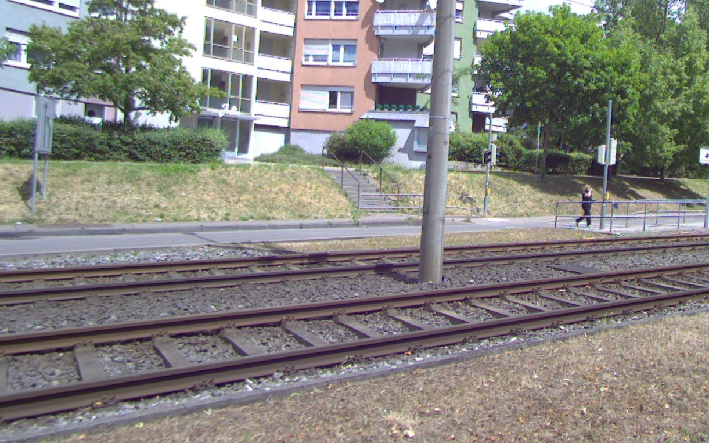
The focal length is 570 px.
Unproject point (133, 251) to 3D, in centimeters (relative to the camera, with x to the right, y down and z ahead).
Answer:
(-373, 48, 1009)

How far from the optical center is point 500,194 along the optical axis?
25855 mm

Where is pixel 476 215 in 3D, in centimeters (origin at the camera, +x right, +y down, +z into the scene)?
(497, -26, 2284)

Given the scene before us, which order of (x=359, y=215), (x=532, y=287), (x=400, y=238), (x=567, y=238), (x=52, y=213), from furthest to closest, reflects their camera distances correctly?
(x=359, y=215), (x=52, y=213), (x=567, y=238), (x=400, y=238), (x=532, y=287)

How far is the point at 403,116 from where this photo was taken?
33.2 m

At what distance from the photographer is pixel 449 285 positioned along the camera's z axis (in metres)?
7.63

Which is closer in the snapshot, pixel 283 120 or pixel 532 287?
pixel 532 287

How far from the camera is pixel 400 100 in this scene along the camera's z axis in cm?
3596

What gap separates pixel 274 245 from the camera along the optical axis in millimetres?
11386

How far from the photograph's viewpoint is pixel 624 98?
2778cm

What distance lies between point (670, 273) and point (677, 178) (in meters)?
33.2

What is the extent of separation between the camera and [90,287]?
292 inches

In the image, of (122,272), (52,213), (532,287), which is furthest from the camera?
(52,213)

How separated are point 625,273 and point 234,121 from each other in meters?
28.3

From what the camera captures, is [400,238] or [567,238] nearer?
[400,238]

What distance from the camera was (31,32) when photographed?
2221cm

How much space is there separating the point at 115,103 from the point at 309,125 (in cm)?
1341

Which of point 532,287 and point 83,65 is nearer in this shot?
point 532,287

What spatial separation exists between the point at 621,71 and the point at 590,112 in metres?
2.43

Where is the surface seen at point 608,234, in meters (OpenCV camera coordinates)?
(6.84, 0.33, 14.90)

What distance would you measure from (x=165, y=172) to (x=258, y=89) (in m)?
19.3

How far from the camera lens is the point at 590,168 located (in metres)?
39.0

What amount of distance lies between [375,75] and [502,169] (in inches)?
368
